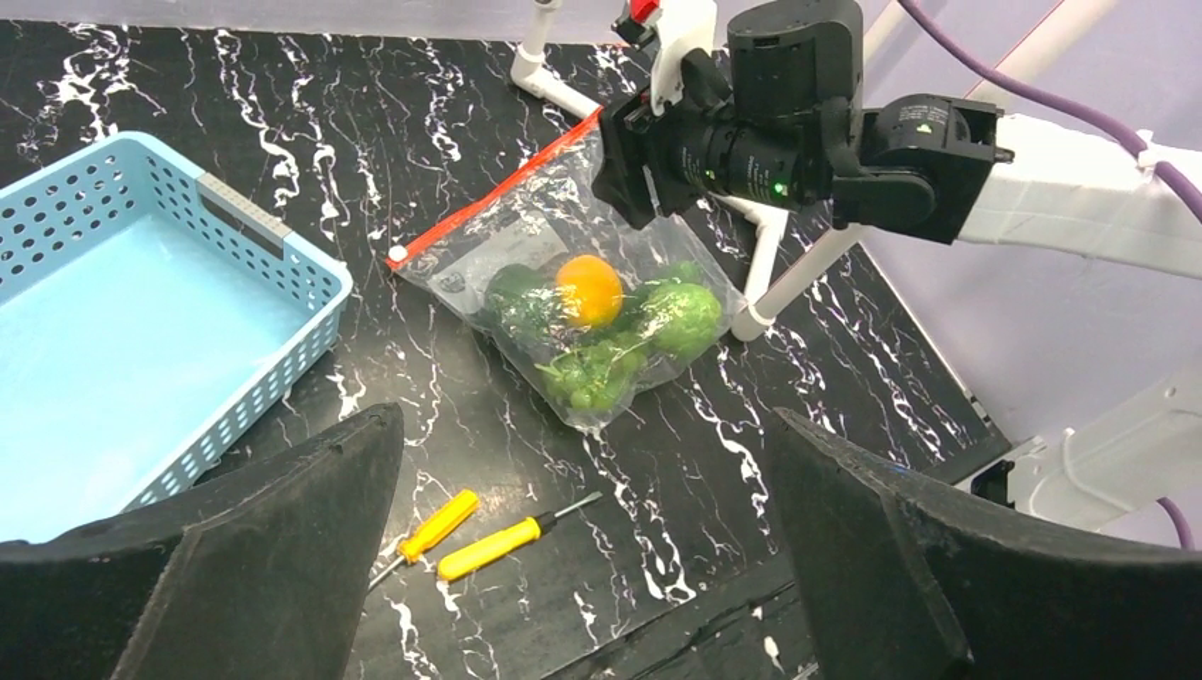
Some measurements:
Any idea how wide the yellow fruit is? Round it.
About 2 in, judging by the image.
